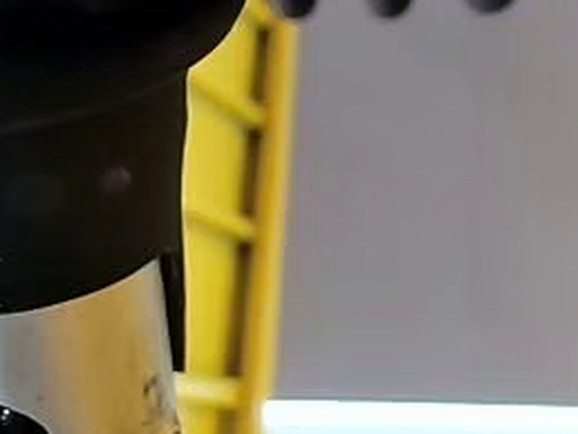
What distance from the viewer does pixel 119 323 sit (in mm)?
82

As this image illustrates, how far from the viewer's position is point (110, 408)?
0.278 feet

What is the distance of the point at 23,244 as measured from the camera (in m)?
0.073

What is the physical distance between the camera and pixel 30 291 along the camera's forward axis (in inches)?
2.99

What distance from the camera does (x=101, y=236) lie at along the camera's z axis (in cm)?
7.5

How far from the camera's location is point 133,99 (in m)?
0.066

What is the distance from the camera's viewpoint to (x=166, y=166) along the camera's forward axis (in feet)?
0.257
